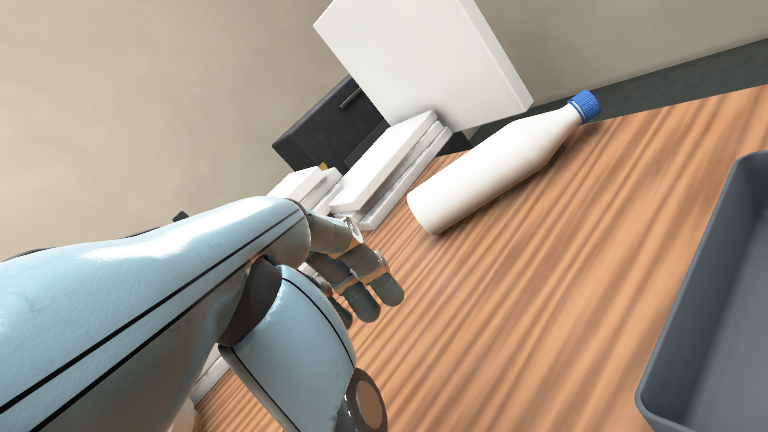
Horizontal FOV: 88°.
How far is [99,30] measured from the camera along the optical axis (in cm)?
172.1

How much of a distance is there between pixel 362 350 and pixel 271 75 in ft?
6.451

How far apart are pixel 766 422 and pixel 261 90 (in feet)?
7.174

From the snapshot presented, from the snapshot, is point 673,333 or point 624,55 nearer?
point 673,333

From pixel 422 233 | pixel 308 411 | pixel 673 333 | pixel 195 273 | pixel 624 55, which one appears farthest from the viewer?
pixel 624 55

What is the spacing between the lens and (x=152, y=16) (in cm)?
182.2

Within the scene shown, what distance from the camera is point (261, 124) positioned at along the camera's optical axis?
2.067 meters

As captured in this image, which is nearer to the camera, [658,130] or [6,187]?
[658,130]

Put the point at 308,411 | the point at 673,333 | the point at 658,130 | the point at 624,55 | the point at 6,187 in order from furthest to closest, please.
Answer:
the point at 624,55, the point at 6,187, the point at 658,130, the point at 673,333, the point at 308,411

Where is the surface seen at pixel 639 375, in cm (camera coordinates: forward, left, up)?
(23.7, -15.3, -9.5)

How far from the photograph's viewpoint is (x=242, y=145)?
201.8 cm

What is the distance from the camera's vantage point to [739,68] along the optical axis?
1526 millimetres

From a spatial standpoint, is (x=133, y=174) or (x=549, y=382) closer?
(x=549, y=382)

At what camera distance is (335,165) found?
1453 millimetres

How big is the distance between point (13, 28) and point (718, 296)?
2.286 meters

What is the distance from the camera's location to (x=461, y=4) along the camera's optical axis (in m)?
0.556

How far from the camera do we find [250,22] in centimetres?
204.4

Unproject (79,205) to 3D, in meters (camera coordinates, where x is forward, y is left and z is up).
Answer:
(1.680, 1.289, 0.044)

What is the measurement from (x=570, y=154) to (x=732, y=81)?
5.167 ft

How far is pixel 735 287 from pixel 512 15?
2.264 m

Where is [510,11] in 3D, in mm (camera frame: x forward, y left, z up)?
(2129, -679, 1097)

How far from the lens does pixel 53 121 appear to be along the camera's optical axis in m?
1.639

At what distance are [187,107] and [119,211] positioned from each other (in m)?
0.566
